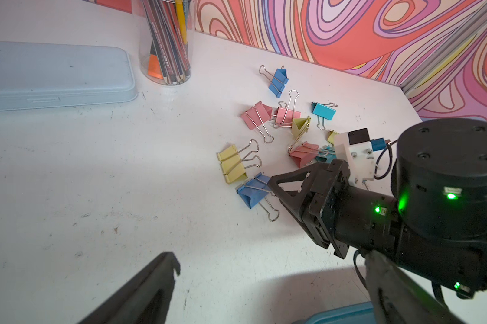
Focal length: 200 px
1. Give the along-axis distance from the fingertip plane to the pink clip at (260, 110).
It's 28.0 cm.
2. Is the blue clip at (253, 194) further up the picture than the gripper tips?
Yes.
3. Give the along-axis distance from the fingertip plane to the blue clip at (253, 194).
It's 17.6 cm.
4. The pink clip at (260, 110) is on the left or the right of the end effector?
Left, that's it.
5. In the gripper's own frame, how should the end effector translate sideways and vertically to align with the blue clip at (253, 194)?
You'd move 2.3 cm to the left and 10.0 cm down.
